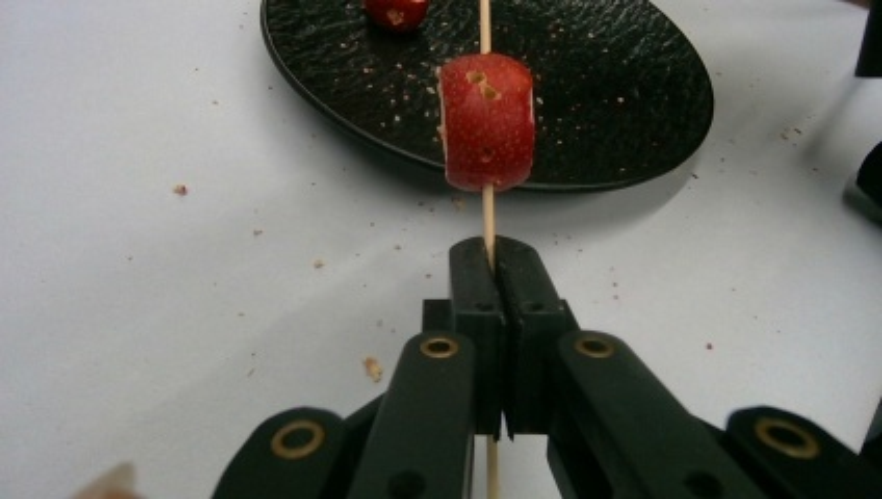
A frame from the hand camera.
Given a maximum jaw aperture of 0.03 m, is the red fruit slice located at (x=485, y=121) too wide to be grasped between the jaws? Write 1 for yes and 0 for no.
0
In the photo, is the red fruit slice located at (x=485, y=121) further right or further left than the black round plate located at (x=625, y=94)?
left
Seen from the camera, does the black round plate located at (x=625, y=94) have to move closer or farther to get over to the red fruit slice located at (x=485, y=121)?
closer
